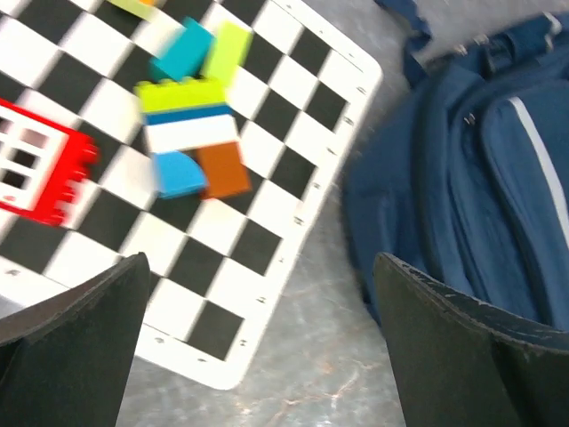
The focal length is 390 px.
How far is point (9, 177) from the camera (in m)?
0.234
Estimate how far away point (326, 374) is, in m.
0.336
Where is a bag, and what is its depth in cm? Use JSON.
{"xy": [492, 175], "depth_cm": 29.1}
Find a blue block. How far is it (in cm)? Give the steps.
Pixel: (178, 64)
Endpoints: (170, 46), (198, 69)
Apparent span = sqrt((198 - 170)**2 + (69 - 46)**2) = 36 px
Real span ~ 2.6 cm
Depth = focal length * real span / apparent span = 390 * 2.6 / 36 = 28.2 cm
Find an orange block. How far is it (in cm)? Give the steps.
Pixel: (220, 157)
Endpoints: (218, 144), (227, 195)
Apparent span = sqrt((227 - 218)**2 + (195 - 144)**2) = 52 px
Real span ~ 3.8 cm
Depth = focal length * real span / apparent span = 390 * 3.8 / 52 = 28.5 cm
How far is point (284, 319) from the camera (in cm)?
32.6
